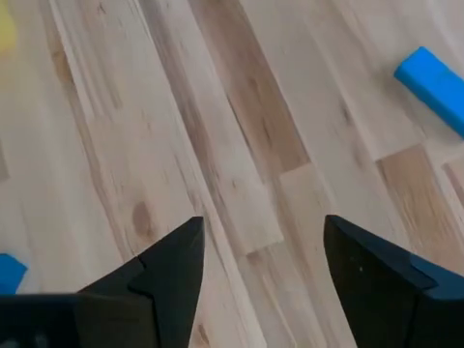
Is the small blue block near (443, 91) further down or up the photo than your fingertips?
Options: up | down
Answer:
up
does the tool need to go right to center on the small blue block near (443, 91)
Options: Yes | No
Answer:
Yes
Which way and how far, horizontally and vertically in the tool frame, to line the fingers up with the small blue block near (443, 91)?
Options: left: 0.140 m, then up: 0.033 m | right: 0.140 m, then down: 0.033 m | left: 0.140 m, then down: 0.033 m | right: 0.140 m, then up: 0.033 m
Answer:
right: 0.140 m, then up: 0.033 m
